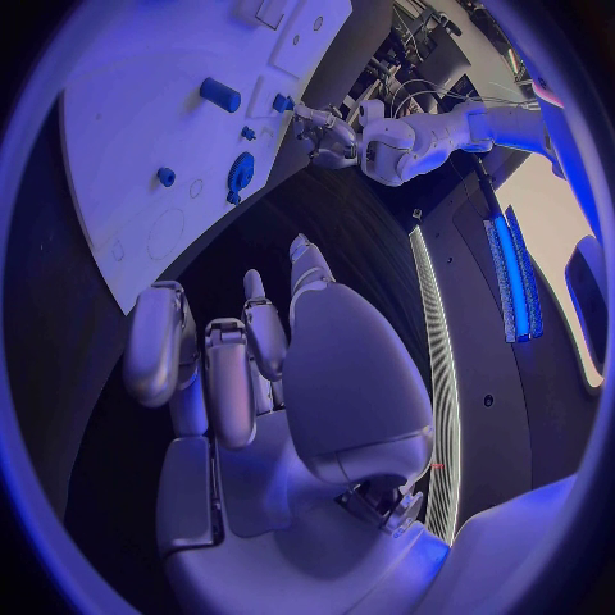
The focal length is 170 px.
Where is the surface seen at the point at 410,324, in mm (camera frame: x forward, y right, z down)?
(1539, 1091, 142)

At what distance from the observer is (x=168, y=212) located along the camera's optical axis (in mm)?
162

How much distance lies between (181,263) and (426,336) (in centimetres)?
233.6

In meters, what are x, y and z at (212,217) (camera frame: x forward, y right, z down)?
(0.267, -0.162, -0.129)

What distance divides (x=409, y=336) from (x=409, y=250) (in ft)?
5.401

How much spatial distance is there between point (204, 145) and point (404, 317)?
174.5 centimetres

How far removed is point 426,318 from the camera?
6.409ft

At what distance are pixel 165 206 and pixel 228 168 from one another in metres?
0.118

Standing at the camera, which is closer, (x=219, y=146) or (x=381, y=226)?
(x=219, y=146)

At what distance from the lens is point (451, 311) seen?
1.705m

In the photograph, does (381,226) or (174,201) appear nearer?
(174,201)

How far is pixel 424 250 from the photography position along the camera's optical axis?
242.3 cm

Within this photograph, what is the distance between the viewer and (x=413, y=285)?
6.569 feet

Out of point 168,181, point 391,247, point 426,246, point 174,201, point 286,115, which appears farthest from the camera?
point 426,246

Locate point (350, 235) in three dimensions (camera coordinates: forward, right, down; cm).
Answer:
(130.8, 38.3, -46.5)

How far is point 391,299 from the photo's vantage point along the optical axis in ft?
4.640

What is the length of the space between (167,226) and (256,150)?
19.6 cm

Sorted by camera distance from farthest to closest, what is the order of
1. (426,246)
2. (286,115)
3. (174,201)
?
(426,246), (286,115), (174,201)

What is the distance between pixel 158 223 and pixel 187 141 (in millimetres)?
85

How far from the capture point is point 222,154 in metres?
0.191

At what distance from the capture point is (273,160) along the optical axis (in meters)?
0.356

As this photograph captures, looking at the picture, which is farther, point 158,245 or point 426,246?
point 426,246

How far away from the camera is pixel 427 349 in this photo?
169.7 cm
